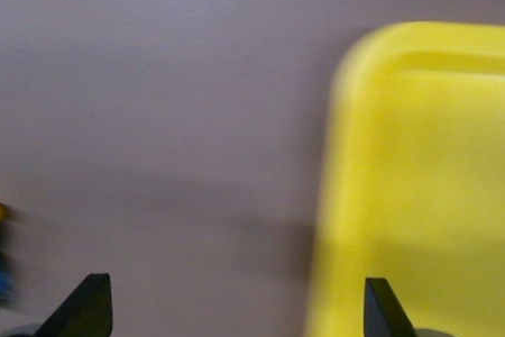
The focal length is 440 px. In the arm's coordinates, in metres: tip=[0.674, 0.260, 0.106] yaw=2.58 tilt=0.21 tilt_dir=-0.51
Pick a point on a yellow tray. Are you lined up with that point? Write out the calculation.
Yellow tray: at (435, 194)
Where the gripper would land: (286, 202)
Error right in the image ~ 0.088 m
Error up in the image ~ 0.009 m
Image right, in the arm's axes = (cos(yaw), sin(yaw)) = (cos(2.58), sin(2.58)) = (-0.846, 0.533)
Image up, in the arm's axes = (-sin(yaw), cos(yaw)) = (-0.533, -0.846)
Move = error right * image right + error up * image up = 0.088 * (-0.846, 0.533) + 0.009 * (-0.533, -0.846) = (-0.079, 0.039) m
New position = tip + move = (0.674, 0.260) + (-0.079, 0.039) = (0.595, 0.299) m
Length of the move = sqrt((-0.079)**2 + 0.039**2) = 0.088 m
Lined up (within 0.02 m)? 0.088 >= 0.02, so no
